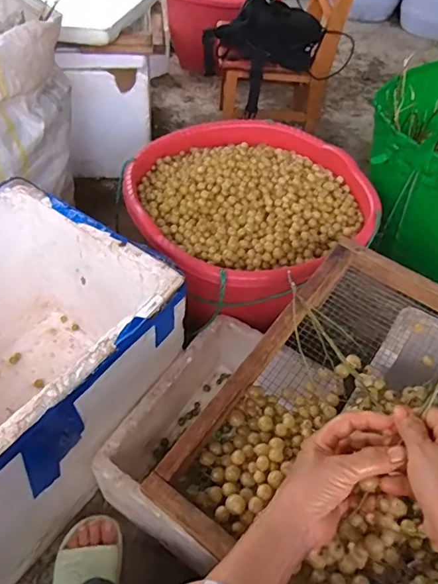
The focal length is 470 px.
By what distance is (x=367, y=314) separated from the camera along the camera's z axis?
683 millimetres

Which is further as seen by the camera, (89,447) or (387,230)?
(387,230)

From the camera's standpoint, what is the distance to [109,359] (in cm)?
59.5

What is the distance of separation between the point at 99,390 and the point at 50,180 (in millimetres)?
564

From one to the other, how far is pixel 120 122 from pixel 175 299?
2.485 feet

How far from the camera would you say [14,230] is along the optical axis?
0.798 m

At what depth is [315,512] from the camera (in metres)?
0.379

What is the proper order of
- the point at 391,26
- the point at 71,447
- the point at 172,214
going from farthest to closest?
the point at 391,26 → the point at 172,214 → the point at 71,447

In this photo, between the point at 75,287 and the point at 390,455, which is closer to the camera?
the point at 390,455

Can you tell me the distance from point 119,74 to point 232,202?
1.692ft

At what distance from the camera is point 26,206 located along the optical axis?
78.7cm

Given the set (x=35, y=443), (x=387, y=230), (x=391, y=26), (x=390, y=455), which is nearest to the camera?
(x=390, y=455)

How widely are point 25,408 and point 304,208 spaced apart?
1.968ft

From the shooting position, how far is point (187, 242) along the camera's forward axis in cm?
83.9

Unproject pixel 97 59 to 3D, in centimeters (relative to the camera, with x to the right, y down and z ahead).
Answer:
(-28.7, -54.7, 109.7)

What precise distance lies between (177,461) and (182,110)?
1.382 meters

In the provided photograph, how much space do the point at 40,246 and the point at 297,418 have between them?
0.564 metres

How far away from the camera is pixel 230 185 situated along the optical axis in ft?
2.968

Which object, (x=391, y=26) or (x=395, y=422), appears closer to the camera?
(x=395, y=422)

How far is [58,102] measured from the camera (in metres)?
0.934

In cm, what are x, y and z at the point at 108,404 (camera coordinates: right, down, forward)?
(-15.4, 15.6, 65.9)

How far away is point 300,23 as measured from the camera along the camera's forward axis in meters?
1.202

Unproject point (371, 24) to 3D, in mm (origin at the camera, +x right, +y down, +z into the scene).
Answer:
(744, -1305, 2266)
